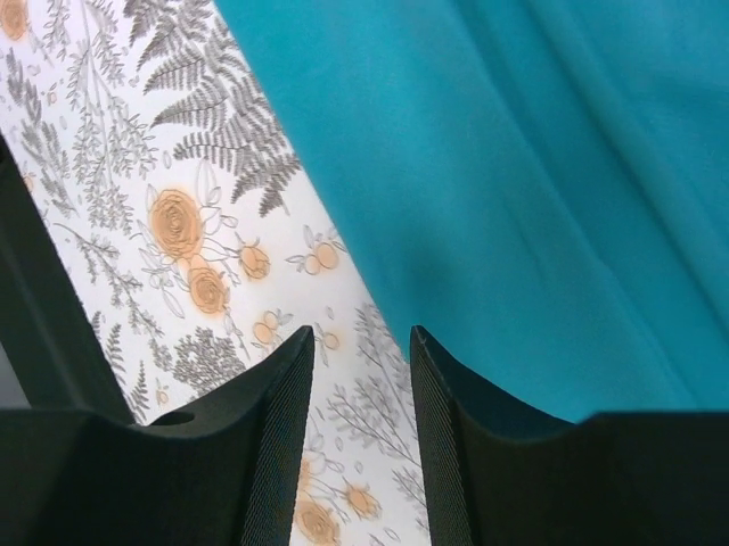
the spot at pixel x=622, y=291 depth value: 159 millimeters
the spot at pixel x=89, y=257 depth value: 292 millimeters
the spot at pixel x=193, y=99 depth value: 228 millimeters
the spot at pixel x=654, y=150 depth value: 146 millimeters
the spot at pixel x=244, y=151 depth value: 221 millimeters
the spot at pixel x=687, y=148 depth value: 142 millimeters
